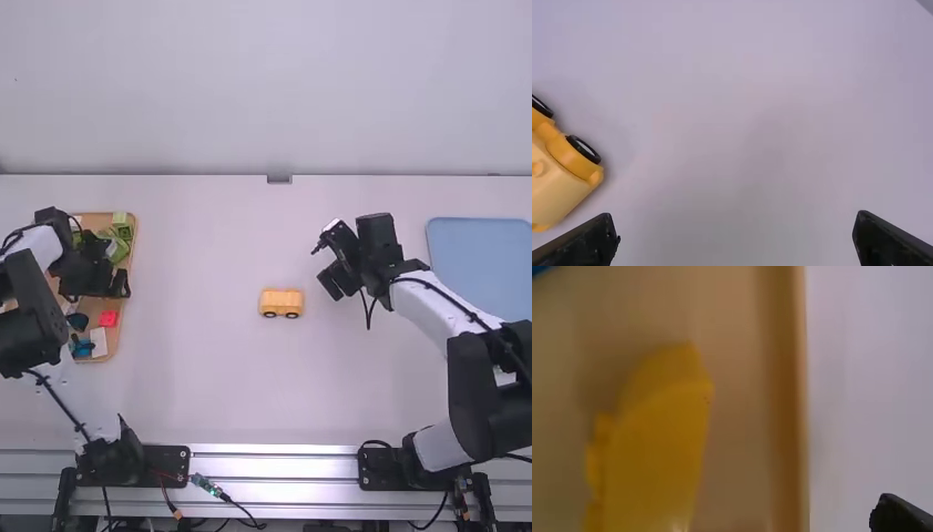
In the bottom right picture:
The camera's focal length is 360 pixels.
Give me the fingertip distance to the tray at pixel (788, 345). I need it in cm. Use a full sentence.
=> The tray at pixel (788, 345) is located 5 centimeters from the end effector's fingertips.
